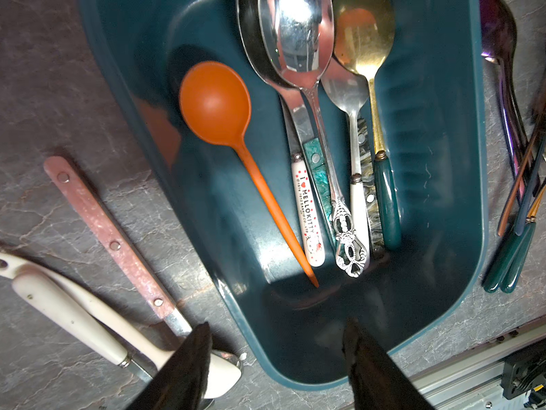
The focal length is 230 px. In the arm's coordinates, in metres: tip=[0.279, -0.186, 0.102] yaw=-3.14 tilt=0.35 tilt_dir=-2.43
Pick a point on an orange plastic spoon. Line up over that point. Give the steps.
Orange plastic spoon: at (215, 103)
Spot straight below the gripper: (249, 247)
Offset right in the image ≈ -0.019 m
Offset up in the image ≈ 0.092 m
Image right, in the arm's axes = (cos(yaw), sin(yaw)) = (cos(-3.14), sin(-3.14)) = (-1.000, -0.002)
Image up, in the arm's axes = (-sin(yaw), cos(yaw)) = (0.002, -1.000)
Move = offset right * image right + offset up * image up = -0.019 * (-1.000, -0.002) + 0.092 * (0.002, -1.000) = (0.019, -0.092) m
Target = tip + move = (0.279, -0.186) + (0.019, -0.092) = (0.298, -0.278) m
Length of the move = sqrt(0.019^2 + (-0.092)^2) = 0.094 m
Lined up before moving (within 0.02 m)? 0.094 >= 0.02, so no
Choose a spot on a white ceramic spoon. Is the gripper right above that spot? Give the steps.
White ceramic spoon: at (103, 304)
Spot straight below the gripper: (249, 247)
Offset right in the image ≈ -0.100 m
Offset up in the image ≈ -0.028 m
Image right, in the arm's axes = (cos(yaw), sin(yaw)) = (cos(-3.14), sin(-3.14)) = (-1.000, -0.002)
Image up, in the arm's axes = (-sin(yaw), cos(yaw)) = (0.002, -1.000)
Move = offset right * image right + offset up * image up = -0.100 * (-1.000, -0.002) + (-0.028) * (0.002, -1.000) = (0.100, 0.028) m
Target = tip + move = (0.279, -0.186) + (0.100, 0.028) = (0.379, -0.158) m
Length of the move = sqrt(0.100^2 + 0.028^2) = 0.104 m
Lined up (within 0.02 m)? 0.104 >= 0.02, so no
